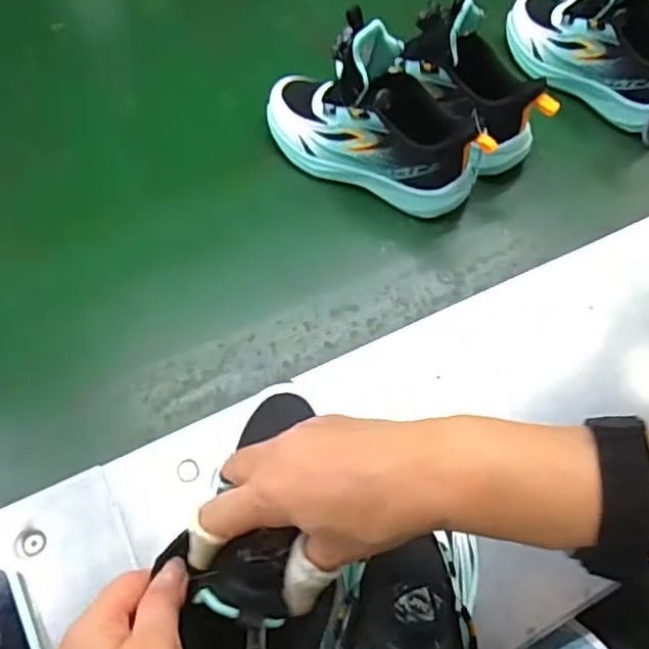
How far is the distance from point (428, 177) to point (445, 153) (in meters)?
0.026

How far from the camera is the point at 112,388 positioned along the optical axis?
0.529 meters

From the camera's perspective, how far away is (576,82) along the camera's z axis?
2.141 ft

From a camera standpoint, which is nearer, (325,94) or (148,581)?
(148,581)

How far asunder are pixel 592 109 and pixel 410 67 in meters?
0.216

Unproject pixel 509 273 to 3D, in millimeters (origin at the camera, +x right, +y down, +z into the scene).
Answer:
(165, -46, 557)

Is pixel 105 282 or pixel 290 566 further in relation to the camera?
pixel 105 282

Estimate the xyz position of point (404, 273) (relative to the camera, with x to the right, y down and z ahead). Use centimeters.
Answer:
(7.2, -4.6, 56.8)

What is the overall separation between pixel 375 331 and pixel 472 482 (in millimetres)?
285

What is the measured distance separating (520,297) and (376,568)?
284 mm

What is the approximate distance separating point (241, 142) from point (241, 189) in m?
0.056

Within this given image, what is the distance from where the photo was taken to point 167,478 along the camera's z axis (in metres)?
0.454

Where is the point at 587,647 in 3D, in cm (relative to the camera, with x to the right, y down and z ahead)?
(17.8, 21.9, 42.3)

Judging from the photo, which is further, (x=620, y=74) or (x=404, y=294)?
(x=620, y=74)

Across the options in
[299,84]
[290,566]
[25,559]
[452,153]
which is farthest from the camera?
[299,84]

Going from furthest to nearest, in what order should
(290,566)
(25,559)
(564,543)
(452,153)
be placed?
(452,153) > (25,559) > (290,566) > (564,543)

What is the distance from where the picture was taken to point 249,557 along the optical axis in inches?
12.53

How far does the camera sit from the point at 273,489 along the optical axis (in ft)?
0.961

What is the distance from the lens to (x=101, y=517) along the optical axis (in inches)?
17.44

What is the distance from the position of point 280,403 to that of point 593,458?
22.1 centimetres

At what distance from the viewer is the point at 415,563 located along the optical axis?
1.179ft

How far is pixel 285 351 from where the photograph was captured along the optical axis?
525mm

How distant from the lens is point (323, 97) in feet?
1.910
